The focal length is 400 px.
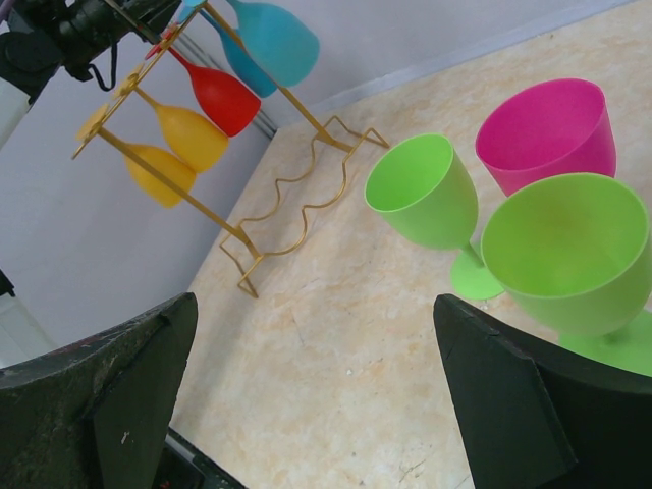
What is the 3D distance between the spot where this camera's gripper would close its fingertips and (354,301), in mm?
381

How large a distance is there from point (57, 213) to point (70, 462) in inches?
32.43

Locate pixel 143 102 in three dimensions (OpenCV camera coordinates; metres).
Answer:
(-0.396, -0.315, 0.858)

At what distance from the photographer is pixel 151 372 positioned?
11.0 cm

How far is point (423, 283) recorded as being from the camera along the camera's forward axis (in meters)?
0.469

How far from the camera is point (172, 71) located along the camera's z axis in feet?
2.959

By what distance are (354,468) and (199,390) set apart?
332 mm

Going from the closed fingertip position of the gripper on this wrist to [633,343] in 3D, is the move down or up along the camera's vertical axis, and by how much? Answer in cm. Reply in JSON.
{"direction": "down", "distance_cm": 5.4}

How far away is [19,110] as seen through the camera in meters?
0.451

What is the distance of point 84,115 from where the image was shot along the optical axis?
0.781m

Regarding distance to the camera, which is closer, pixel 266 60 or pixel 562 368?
pixel 562 368

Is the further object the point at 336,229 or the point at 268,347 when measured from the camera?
the point at 336,229

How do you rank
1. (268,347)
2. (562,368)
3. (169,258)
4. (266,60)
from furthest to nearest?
(169,258) > (268,347) > (266,60) > (562,368)

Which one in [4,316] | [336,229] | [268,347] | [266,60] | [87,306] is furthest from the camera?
[87,306]

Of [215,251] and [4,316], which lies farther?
[215,251]

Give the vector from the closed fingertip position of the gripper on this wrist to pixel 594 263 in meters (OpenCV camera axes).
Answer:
(0.188, -0.010, 0.122)

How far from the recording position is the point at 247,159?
1030 mm

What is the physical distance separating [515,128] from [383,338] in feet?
0.865

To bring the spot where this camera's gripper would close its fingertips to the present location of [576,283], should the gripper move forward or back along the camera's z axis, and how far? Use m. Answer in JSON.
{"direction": "forward", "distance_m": 0.134}

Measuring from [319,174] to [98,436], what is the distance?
70.4 cm

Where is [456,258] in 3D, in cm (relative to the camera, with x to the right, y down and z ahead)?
(14.9, 1.2, 45.5)

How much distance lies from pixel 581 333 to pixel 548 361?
0.608 feet

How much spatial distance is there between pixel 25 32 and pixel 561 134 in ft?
1.852

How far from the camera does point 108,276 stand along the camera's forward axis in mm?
806

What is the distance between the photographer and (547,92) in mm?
286

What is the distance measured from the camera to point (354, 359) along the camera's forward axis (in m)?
0.474

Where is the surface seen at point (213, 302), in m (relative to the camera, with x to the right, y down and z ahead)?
(-0.214, 0.103, 0.759)
